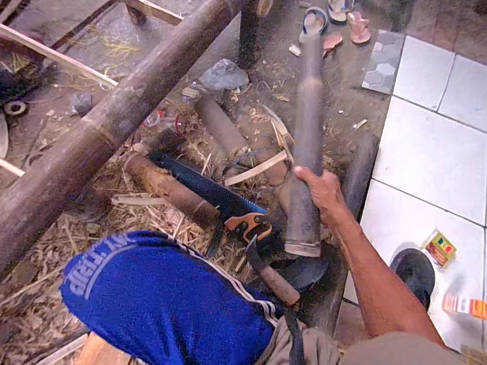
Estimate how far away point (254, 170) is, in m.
0.703
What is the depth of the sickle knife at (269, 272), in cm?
63.5
